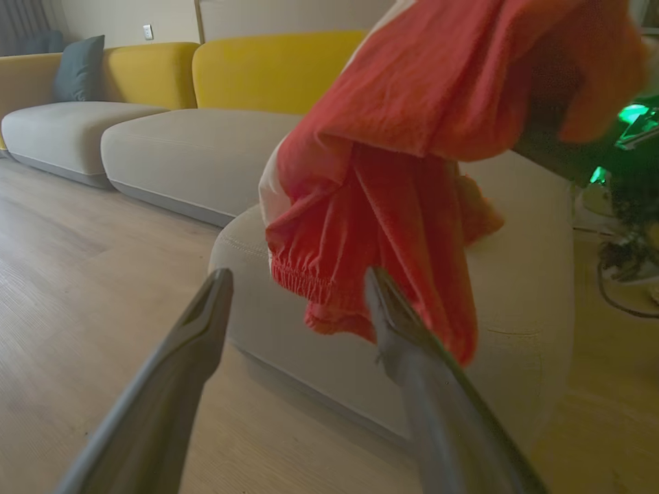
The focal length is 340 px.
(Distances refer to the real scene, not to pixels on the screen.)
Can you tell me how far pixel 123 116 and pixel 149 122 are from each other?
308 mm

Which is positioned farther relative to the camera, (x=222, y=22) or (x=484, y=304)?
(x=222, y=22)

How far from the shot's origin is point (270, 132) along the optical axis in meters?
1.161

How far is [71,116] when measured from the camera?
1556 millimetres

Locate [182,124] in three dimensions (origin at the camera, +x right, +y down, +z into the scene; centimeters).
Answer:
(-60.2, -49.9, 131.7)

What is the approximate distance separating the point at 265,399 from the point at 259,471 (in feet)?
0.451

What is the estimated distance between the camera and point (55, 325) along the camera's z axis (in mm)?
845

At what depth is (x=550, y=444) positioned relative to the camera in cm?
62.4

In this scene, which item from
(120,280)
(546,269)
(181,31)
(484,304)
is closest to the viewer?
(484,304)

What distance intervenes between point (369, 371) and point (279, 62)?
1405 millimetres

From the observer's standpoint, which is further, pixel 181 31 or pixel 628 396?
pixel 181 31

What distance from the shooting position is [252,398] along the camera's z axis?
692 mm

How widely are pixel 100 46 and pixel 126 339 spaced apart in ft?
6.924

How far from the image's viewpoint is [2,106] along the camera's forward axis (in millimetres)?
1959

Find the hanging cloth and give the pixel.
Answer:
[394,172]

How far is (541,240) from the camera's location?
53.7 cm

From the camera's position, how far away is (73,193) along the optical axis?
1608 millimetres

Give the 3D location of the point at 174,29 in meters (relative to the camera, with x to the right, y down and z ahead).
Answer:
(-1.018, -1.429, 2.073)
